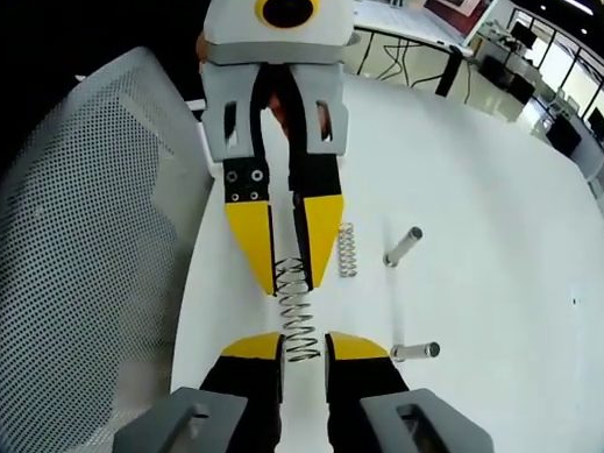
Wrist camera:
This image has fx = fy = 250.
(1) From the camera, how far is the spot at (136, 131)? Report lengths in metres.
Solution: 0.185 metres
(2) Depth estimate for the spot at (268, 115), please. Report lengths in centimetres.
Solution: 34.3 centimetres
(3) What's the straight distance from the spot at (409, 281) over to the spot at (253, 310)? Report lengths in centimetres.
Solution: 15.1 centimetres
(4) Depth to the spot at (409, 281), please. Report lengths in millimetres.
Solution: 224 millimetres
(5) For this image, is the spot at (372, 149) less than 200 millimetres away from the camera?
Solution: Nope
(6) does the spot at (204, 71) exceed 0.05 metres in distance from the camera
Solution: Yep
